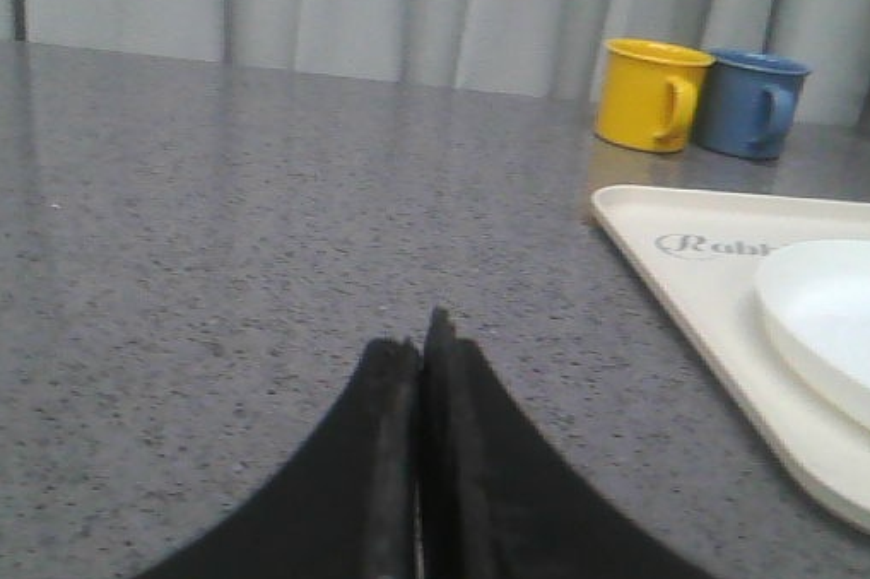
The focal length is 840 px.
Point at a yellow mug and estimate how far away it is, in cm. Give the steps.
Position in the image: (653, 77)
Opposite edges: (602, 89), (697, 103)
Apparent size = sqrt((697 - 602)**2 + (103 - 89)**2) = 96 px
True size ~ 6.9 cm
Distance = focal length * true size / apparent size = 840 * 6.9 / 96 = 60.4 cm
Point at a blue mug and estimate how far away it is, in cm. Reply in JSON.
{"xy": [752, 89], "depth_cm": 58.8}
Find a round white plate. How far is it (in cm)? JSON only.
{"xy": [865, 316], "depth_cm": 36.2}
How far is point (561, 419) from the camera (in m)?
0.277
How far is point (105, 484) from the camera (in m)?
0.225
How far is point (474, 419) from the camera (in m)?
0.093
